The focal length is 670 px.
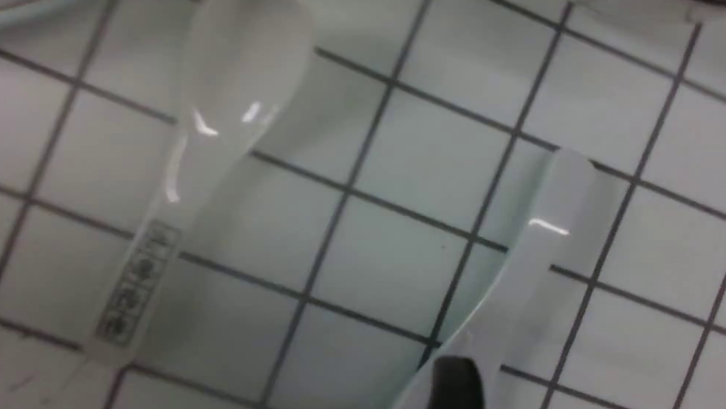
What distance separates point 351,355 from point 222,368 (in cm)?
4.5

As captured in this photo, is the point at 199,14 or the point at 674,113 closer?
the point at 199,14

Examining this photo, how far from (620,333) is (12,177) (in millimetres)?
221

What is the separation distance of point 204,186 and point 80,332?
0.065 meters

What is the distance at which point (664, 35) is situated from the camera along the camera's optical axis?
0.818ft

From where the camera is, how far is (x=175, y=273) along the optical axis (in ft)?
0.765

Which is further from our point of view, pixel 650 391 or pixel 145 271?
pixel 650 391

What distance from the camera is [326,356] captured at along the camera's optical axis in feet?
0.779

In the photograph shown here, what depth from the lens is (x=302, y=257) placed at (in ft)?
0.779

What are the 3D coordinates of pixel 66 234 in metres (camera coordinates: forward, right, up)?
(0.231, -0.100, -0.010)

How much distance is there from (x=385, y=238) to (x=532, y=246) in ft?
0.179

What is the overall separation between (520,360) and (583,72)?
0.358 ft

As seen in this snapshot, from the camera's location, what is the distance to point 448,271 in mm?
242

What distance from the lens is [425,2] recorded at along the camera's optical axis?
0.796 feet

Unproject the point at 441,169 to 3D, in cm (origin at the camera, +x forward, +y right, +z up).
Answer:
(24.2, 2.8, 1.3)

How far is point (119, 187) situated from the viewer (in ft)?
0.764

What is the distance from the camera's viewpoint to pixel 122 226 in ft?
0.764

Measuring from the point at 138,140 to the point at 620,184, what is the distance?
0.568 feet

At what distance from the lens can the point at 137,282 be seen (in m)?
0.226

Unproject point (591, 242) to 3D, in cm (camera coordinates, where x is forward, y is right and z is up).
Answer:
(24.6, 8.5, -1.4)
